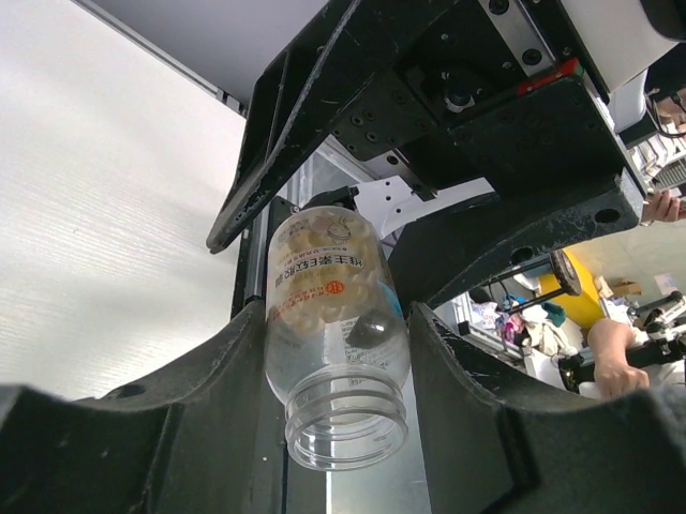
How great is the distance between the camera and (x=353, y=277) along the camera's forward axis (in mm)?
142

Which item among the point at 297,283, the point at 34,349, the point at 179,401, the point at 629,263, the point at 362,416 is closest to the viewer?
the point at 179,401

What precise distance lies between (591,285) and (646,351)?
3.047m

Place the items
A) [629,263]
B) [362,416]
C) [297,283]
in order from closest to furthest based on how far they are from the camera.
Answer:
[362,416] < [297,283] < [629,263]

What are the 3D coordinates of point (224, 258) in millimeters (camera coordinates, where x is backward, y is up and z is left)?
(-514, 2, 150)

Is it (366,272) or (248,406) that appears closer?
(248,406)

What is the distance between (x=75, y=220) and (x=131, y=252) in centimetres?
5.7

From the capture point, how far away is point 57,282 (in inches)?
14.40

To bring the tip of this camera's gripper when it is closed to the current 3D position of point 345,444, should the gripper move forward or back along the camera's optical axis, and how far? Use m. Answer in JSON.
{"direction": "back", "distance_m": 0.022}

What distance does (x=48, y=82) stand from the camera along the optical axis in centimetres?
43.1

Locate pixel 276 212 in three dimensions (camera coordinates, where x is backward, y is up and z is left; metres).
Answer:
(-0.602, 0.069, 0.102)

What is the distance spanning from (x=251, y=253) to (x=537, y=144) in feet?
1.471

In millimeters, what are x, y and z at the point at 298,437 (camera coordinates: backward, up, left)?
(-121, -51, 14)

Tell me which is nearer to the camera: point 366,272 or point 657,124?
point 366,272

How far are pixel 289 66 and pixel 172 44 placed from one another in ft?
1.870

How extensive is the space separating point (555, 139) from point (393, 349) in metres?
0.091

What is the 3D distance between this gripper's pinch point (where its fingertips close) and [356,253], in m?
0.021

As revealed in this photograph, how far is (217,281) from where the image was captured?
49.3cm

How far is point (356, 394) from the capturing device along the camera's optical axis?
118mm

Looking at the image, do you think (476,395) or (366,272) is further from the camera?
(366,272)

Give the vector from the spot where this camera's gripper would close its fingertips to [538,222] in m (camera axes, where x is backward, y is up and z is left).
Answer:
(-0.002, 0.032, -0.072)

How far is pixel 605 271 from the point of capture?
4.155 meters

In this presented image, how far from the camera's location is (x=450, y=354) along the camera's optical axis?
9.5cm

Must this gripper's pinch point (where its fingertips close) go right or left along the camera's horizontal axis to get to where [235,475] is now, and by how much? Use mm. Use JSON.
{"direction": "left", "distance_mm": 22}

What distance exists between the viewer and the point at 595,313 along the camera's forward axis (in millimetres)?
3321

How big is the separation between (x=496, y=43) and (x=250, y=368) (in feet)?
0.412

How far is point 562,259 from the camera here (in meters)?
2.567
